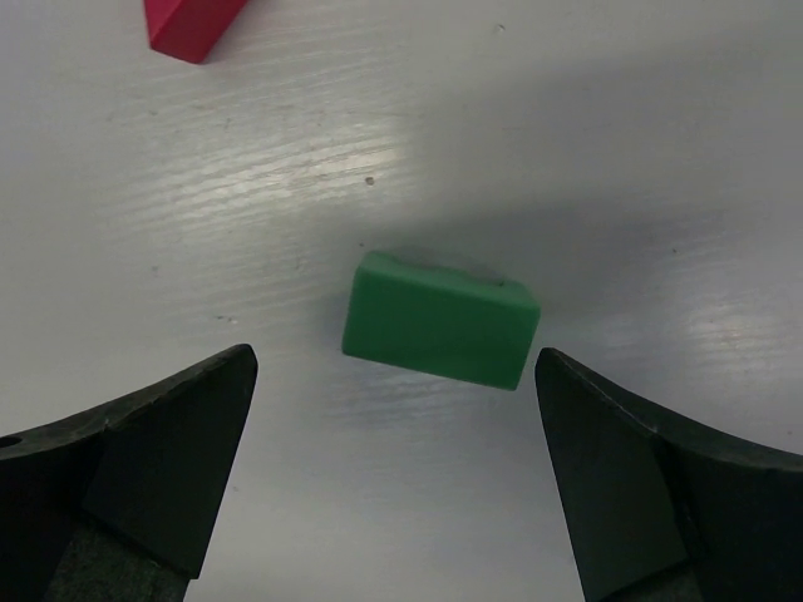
On which side of the red block located at 185,28, left or right as the camera sees it, should a brace go so it doesn't tip when the gripper pulls it sideways?
Answer:
right
Suppose the gripper picks items starting from the bottom of the frame and working up. Which of the notched green block located at 433,320 or the red block located at 185,28 does it pick first?
Answer:
the notched green block
If my eyes are on the notched green block located at 433,320 and I'm where the camera is, should I glance left or right to spot the red block located at 185,28?
Answer:
left
